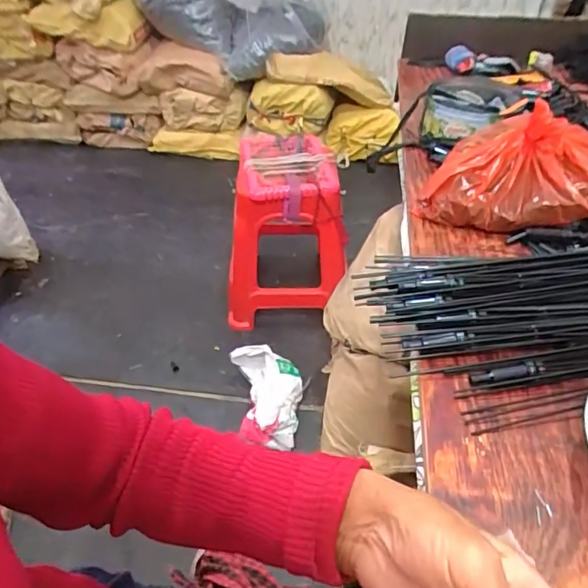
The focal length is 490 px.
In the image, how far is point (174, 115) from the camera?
7.945ft

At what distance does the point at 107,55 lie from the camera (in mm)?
2249

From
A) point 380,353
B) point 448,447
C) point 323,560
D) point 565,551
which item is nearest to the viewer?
point 323,560

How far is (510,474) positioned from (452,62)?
113.8cm

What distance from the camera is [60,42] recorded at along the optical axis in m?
2.272

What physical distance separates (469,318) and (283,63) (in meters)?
2.001

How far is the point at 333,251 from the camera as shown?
1.525 metres

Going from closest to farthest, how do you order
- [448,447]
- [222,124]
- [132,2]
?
[448,447], [132,2], [222,124]

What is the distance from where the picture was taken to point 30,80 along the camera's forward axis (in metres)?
2.436

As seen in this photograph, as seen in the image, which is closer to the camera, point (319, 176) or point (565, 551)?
point (565, 551)

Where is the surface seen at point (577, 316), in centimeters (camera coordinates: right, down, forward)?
(32.2, 2.6, 55.9)

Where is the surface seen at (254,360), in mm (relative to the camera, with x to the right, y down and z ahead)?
(-112, 191, 1403)

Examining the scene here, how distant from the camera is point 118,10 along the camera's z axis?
6.719 ft

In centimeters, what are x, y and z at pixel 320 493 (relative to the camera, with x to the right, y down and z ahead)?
(1.6, 12.2, 29.9)

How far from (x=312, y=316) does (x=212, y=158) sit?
4.185 feet

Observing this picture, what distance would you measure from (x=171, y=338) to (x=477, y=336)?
4.110 feet

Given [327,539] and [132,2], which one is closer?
[327,539]

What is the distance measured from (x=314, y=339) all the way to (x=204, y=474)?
1270 mm

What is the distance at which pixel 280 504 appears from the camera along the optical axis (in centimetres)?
30.9

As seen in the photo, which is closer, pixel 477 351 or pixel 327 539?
pixel 327 539

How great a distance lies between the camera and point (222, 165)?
247.4cm

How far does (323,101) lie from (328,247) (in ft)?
3.853

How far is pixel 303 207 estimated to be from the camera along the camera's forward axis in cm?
138.2
